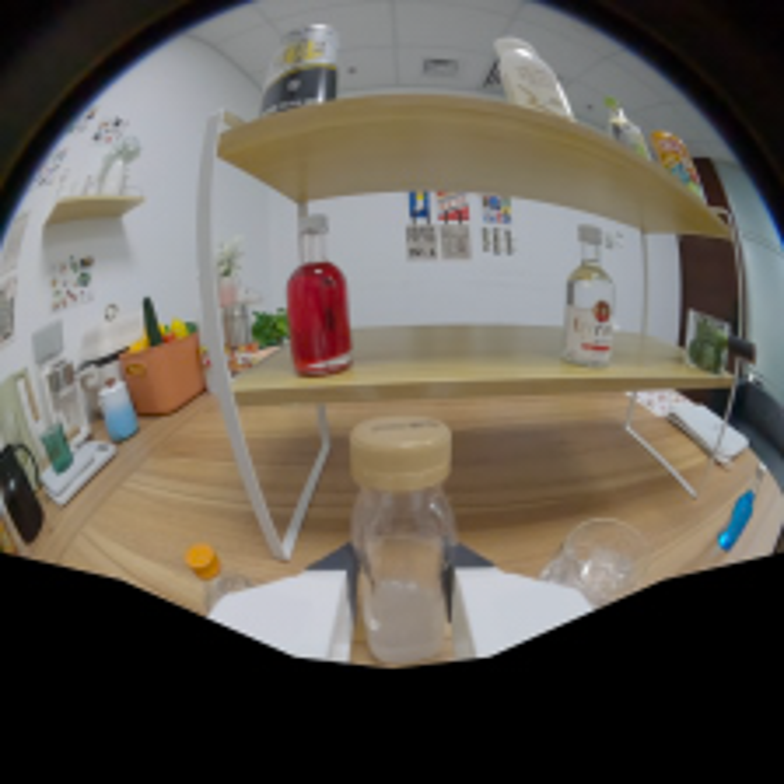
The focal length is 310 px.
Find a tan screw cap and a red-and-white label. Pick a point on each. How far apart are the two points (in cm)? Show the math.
Tan screw cap: pixel (400, 453), depth ≈ 8.4 cm
Red-and-white label: pixel (593, 316), depth ≈ 16.2 cm
Difference across the image ≈ 14.4 cm
Depth difference = 16.2 - 8.4 = 7.8 cm
Distance = √(difference across the image² + depth difference²) = √(14.4² + 7.8²) = 16.4 cm
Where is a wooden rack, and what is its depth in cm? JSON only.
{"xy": [456, 358], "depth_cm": 20.4}
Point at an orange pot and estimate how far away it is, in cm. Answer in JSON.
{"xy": [162, 372], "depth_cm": 49.6}
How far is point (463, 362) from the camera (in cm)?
19.7
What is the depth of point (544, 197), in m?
0.268
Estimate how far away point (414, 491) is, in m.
0.089
